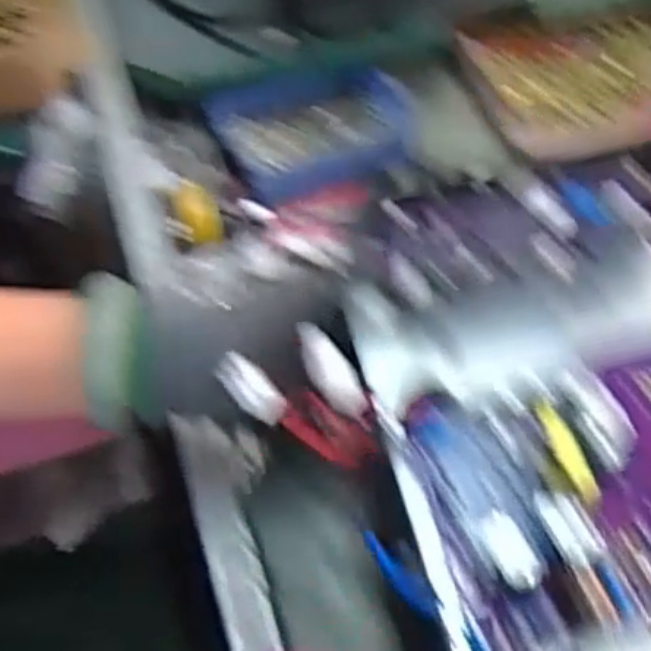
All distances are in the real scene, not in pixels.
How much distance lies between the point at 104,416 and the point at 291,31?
0.387 m

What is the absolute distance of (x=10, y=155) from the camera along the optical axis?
0.667 m

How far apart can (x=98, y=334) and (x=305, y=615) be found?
17.2 centimetres

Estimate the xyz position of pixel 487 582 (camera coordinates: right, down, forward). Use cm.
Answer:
(5.8, 9.0, 31.0)

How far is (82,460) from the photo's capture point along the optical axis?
1.207 m

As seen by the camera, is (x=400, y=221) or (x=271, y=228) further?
(x=271, y=228)

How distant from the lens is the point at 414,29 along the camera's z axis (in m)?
0.698

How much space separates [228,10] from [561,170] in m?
0.451

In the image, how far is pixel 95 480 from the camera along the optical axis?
1210 mm

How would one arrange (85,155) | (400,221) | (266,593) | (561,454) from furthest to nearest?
(85,155) > (266,593) > (400,221) > (561,454)

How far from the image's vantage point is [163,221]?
2.114ft

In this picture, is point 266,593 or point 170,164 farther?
point 170,164

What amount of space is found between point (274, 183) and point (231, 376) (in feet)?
1.337

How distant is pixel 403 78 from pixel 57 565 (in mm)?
869

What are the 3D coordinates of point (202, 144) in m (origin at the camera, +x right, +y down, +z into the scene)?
(-0.097, -0.149, 0.733)

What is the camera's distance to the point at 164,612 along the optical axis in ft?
4.156

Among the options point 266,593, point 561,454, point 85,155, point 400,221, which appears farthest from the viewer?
point 85,155

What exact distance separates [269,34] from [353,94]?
82mm

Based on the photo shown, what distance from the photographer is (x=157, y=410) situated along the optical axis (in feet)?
1.516

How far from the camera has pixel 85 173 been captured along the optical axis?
0.656 m

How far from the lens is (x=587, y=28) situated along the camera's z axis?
754 millimetres

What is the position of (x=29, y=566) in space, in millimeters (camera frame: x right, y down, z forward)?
(-383, 317, 1272)
